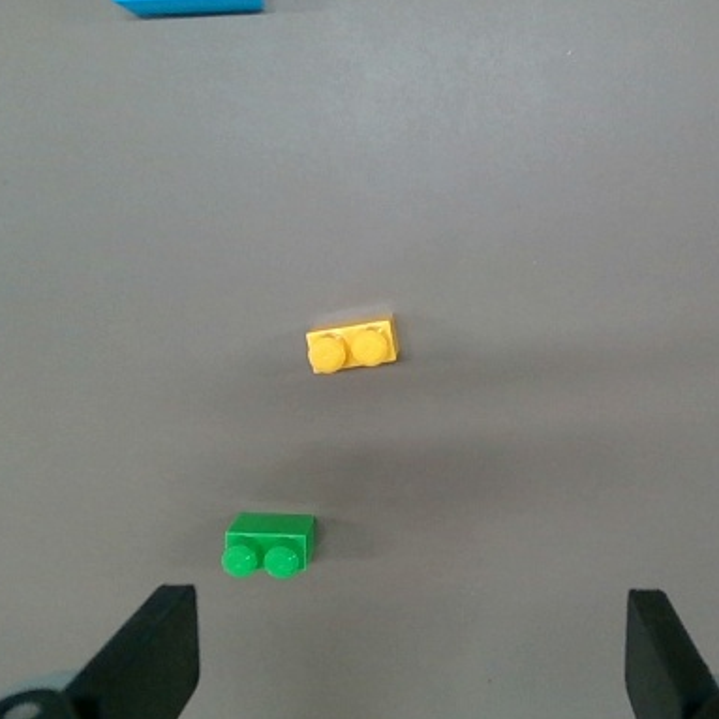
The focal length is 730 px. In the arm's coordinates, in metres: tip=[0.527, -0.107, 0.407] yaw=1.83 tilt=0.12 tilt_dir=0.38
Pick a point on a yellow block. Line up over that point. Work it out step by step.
Yellow block: at (367, 344)
Going straight down, the gripper lands at: (440, 300)
Offset right in the picture ≈ -0.054 m
Offset up in the picture ≈ -0.023 m
Picture right, in the arm's axes = (cos(yaw), sin(yaw)) = (cos(1.83), sin(1.83)) = (-0.256, 0.967)
Picture up, in the arm's axes = (-sin(yaw), cos(yaw)) = (-0.967, -0.256)
Move = offset right · picture right + offset up · picture up = -0.054 · (-0.256, 0.967) + (-0.023) · (-0.967, -0.256) = (0.036, -0.046) m
New position = tip + move = (0.527, -0.107) + (0.036, -0.046) = (0.563, -0.153) m
Distance to move = √(0.036² + (-0.046)²) = 0.058 m
Lined up before the move (within 0.02 m)? 0.058 ≥ 0.02, so no
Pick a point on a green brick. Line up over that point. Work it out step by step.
Green brick: at (275, 545)
Going straight down, the gripper lands at: (440, 300)
Offset right in the picture ≈ -0.132 m
Offset up in the picture ≈ -0.180 m
Picture right, in the arm's axes = (cos(yaw), sin(yaw)) = (cos(1.83), sin(1.83)) = (-0.256, 0.967)
Picture up, in the arm's axes = (-sin(yaw), cos(yaw)) = (-0.967, -0.256)
Move = offset right · picture right + offset up · picture up = -0.132 · (-0.256, 0.967) + (-0.180) · (-0.967, -0.256) = (0.208, -0.082) m
New position = tip + move = (0.527, -0.107) + (0.208, -0.082) = (0.735, -0.189) m
Distance to move = √(0.208² + (-0.082)²) = 0.224 m
Lined up before the move (within 0.02 m)? 0.224 ≥ 0.02, so no
